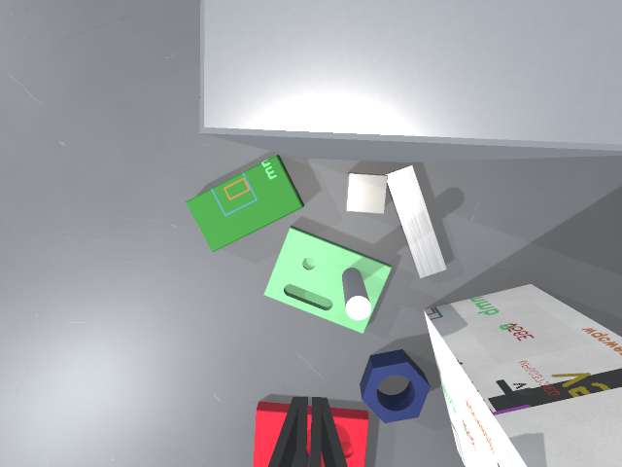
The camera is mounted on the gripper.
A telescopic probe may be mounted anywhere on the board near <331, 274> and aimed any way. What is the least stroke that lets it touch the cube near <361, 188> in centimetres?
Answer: about 2.3 cm
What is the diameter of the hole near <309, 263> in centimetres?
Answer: about 0.8 cm
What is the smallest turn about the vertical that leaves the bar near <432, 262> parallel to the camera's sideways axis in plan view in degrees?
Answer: about 70°
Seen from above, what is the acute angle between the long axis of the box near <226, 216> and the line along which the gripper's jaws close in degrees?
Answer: about 28°
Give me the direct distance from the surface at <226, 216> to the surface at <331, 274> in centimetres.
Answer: about 7.6 cm
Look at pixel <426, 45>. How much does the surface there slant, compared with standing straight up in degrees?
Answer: about 90°
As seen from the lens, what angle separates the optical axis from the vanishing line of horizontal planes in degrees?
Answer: about 81°
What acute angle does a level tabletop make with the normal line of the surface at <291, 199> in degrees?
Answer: about 89°
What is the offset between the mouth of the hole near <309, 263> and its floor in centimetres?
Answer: about 0.3 cm
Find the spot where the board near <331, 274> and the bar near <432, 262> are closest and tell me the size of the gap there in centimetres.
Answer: about 1.5 cm
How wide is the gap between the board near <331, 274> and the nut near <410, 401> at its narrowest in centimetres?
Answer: about 1.9 cm
